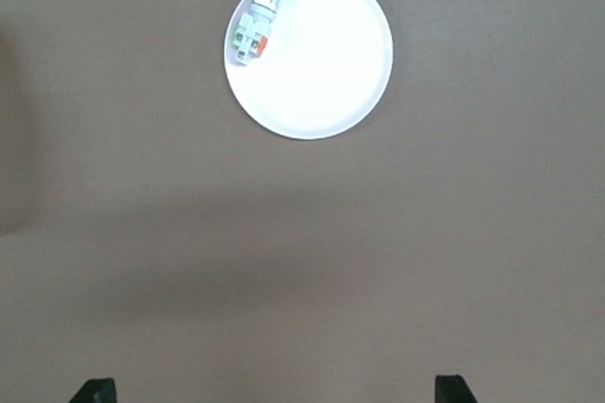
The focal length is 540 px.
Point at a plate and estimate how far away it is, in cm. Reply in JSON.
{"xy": [318, 77], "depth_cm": 60.5}
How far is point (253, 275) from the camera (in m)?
0.648
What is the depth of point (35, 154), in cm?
63.3
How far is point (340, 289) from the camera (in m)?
0.646
